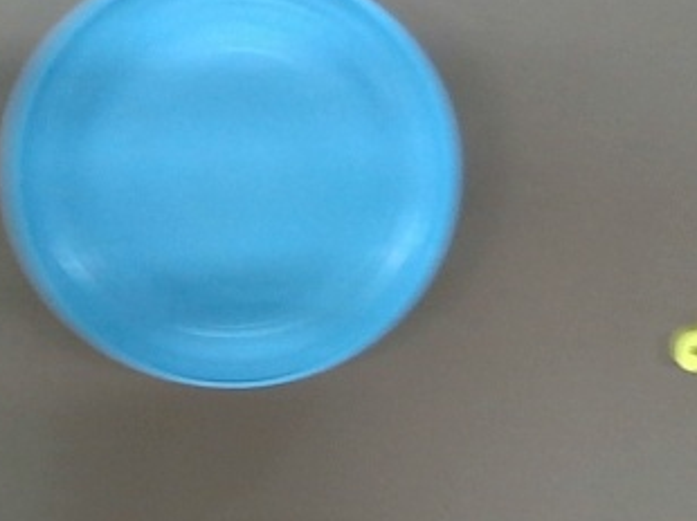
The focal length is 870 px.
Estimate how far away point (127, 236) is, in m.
0.399
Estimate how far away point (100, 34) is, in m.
0.362
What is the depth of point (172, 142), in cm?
38.8
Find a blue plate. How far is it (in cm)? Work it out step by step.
Location: (232, 147)
Edge pixels: (1, 171), (459, 171)
Apparent size = 459 - 1 = 458 px
True size ≈ 19.9 cm
Distance = focal length * true size / apparent size = 870 * 19.9 / 458 = 37.8 cm
